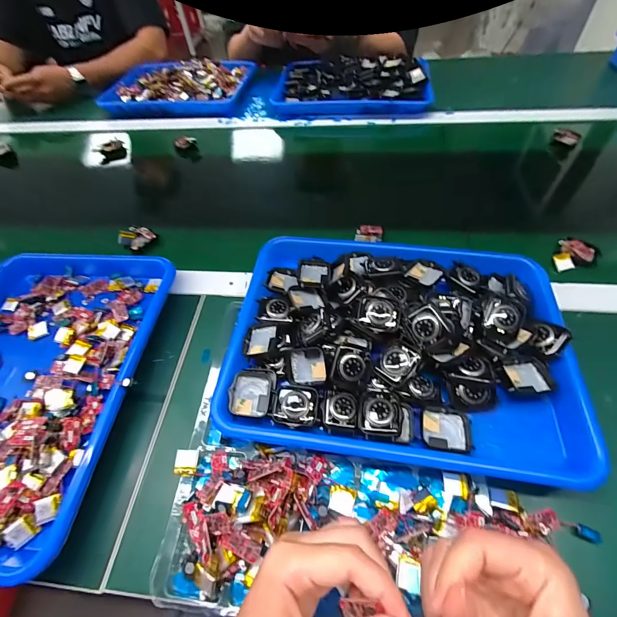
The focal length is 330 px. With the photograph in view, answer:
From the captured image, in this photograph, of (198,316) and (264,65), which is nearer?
(198,316)

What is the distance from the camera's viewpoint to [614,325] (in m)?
0.391

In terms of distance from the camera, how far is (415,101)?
64.4 centimetres

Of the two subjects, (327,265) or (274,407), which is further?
(327,265)

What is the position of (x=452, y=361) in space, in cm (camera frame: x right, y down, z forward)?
(13.1, 4.9, 30.5)

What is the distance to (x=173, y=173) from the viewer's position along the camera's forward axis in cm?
138.6

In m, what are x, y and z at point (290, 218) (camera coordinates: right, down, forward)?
(-0.056, -0.286, 1.067)

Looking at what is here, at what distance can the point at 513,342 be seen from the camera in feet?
1.033

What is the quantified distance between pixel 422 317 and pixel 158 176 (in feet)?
4.494

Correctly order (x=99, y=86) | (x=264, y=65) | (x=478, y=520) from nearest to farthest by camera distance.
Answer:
(x=478, y=520), (x=99, y=86), (x=264, y=65)

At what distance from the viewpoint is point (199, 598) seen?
9.89 inches

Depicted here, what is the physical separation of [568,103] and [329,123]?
0.651m

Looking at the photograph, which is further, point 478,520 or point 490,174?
point 490,174

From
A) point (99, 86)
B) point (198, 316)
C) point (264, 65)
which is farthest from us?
point (264, 65)

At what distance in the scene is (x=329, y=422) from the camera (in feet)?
0.965

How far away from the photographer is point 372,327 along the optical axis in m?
0.325

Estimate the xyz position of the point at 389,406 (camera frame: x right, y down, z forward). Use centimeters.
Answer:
(7.1, 8.6, 29.4)

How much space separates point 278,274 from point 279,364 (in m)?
0.112

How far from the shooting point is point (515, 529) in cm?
25.2

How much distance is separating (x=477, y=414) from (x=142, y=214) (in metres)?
1.437

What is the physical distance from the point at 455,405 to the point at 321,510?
148 mm

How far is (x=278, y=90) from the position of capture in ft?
2.404

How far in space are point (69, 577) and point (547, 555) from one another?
345 millimetres
